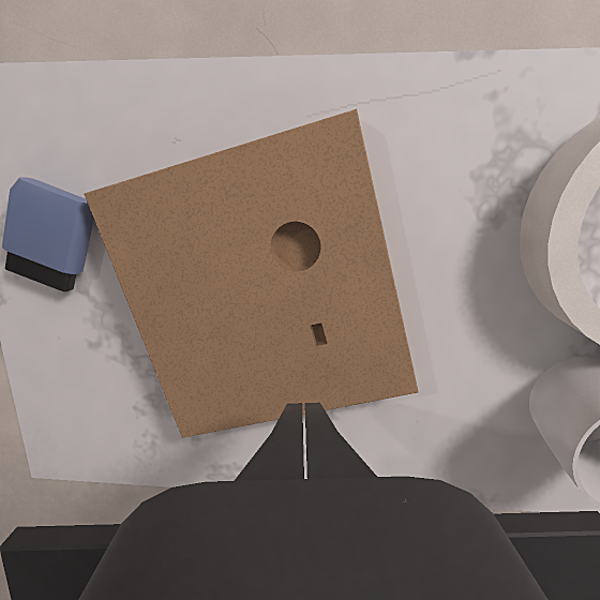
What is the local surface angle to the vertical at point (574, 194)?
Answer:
roughly 90°
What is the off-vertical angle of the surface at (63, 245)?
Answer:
roughly 90°
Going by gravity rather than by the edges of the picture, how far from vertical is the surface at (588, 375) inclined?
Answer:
roughly 4°
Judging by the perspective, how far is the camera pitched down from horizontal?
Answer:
roughly 72°
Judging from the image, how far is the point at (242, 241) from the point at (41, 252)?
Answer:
roughly 4 in
